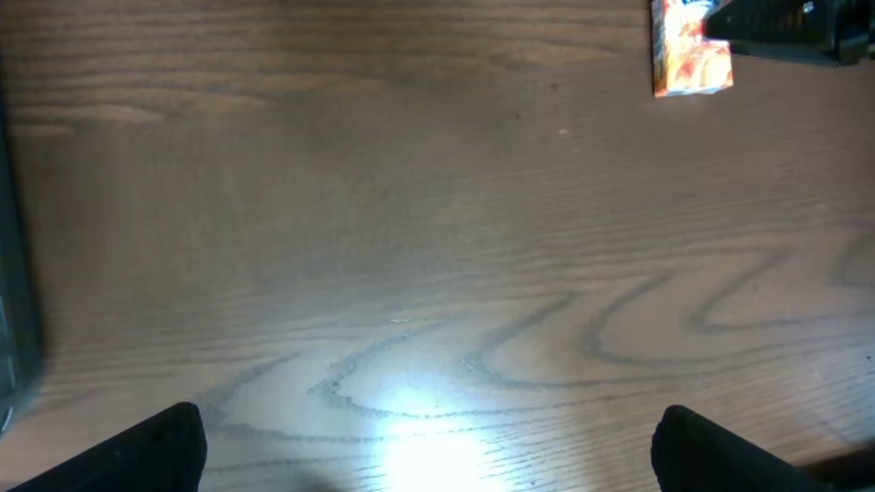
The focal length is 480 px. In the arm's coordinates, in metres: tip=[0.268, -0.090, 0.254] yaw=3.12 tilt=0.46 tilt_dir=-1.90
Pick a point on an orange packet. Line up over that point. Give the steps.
Orange packet: pixel (693, 72)
Going straight down, the gripper lands at: (371, 304)
Error right in the image ≈ 0.243 m
Error up in the image ≈ 0.179 m
Image right, in the arm's axes = (cos(yaw), sin(yaw)) = (cos(3.12), sin(3.12)) = (-1.000, 0.022)
Image up, in the arm's axes = (-sin(yaw), cos(yaw)) = (-0.022, -1.000)
Move = error right × image right + error up × image up = 0.243 × (-1.000, 0.022) + 0.179 × (-0.022, -1.000) = (-0.247, -0.174) m
New position = tip + move = (0.268, -0.090) + (-0.247, -0.174) = (0.021, -0.264) m
Distance to move = √((-0.247)² + (-0.174)²) = 0.302 m
Lined up already (within 0.02 m)? 0.302 ≥ 0.02, so no
